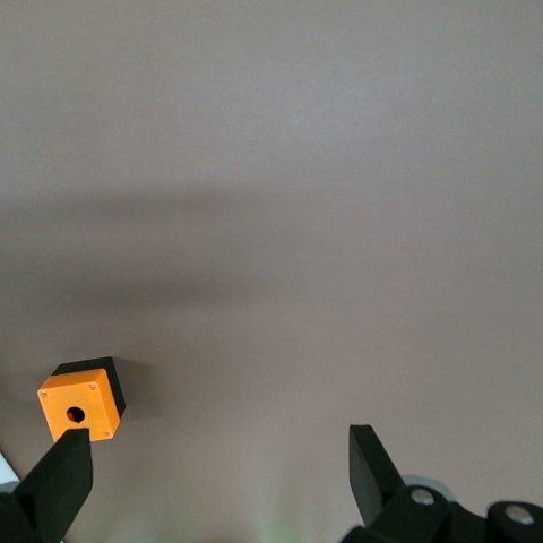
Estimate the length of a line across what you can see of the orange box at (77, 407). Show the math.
Actual span ≈ 8.0 cm
Opposite edges: (45, 413), (116, 400)
Apparent span = sqrt((116 - 45)^2 + (413 - 400)^2) = 72 px
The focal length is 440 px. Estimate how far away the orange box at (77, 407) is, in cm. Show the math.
Depth = focal length * actual span / apparent span = 440 * 8.0 / 72 = 48.9 cm
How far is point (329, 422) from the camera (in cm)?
58.8
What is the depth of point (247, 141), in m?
0.482
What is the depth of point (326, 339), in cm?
55.3
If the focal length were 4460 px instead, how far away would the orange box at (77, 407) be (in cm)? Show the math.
Depth = focal length * actual span / apparent span = 4460 * 8.0 / 72 = 495.6 cm
